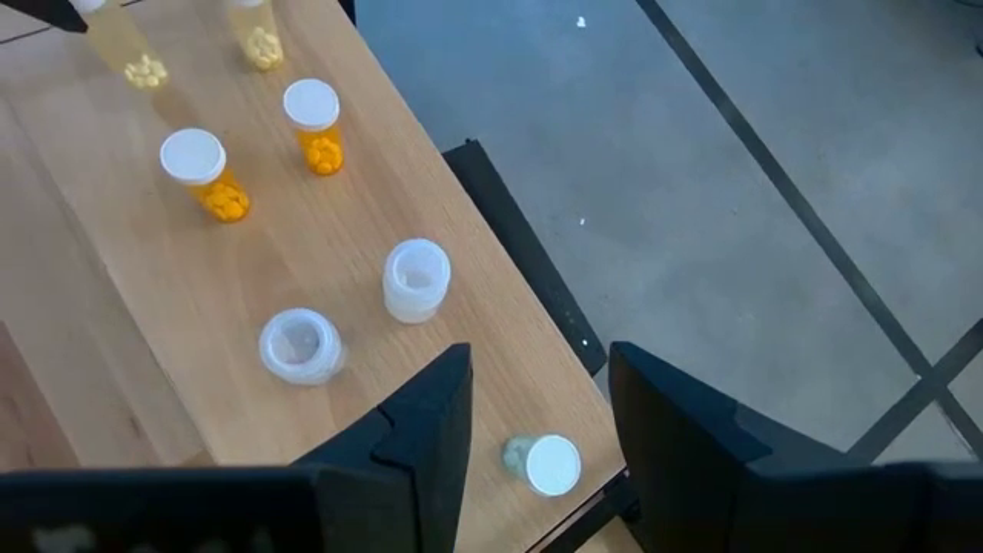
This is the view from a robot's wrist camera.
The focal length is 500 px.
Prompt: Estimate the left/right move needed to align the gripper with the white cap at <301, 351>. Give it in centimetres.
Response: To line the gripper up with the white cap at <301, 351>, it needs to move 10.2 cm left.

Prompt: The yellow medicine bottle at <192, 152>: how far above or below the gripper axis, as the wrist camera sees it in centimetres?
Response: In the gripper frame, the vertical correction needed to align with the yellow medicine bottle at <192, 152> is 3.0 cm up.

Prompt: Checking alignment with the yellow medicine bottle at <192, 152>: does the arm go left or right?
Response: Relative to my fingers, the yellow medicine bottle at <192, 152> is on my left.

